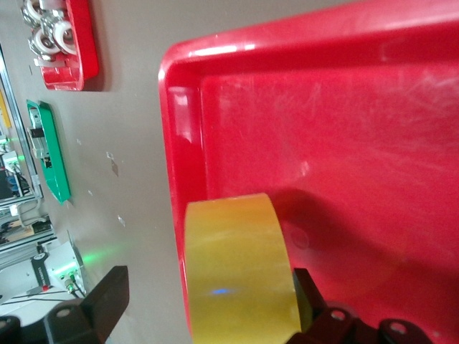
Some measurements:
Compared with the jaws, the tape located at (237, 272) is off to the right.
